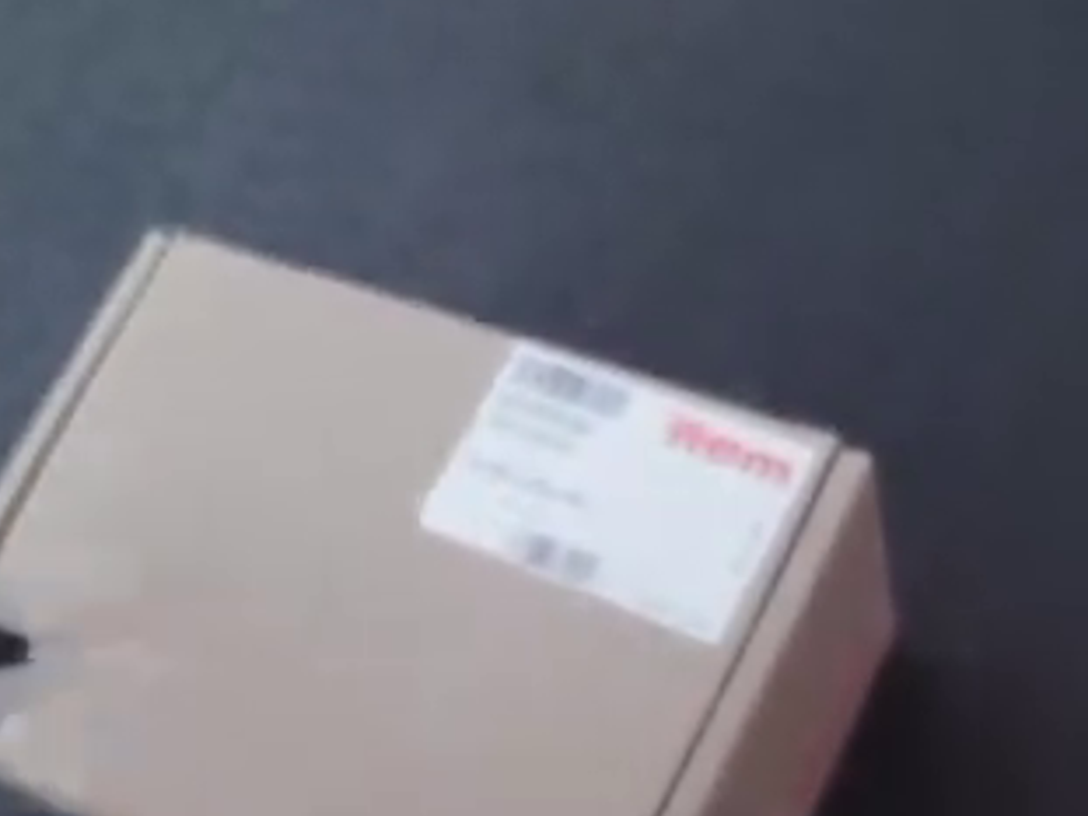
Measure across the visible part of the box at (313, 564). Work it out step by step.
True size ~ 19.3 cm
Endpoints: (28, 425), (812, 807)
Size in pixels = sqrt((812 - 28)**2 + (807 - 425)**2) = 872 px
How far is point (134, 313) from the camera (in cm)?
42.5
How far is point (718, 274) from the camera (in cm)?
50.5
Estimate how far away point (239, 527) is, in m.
0.40
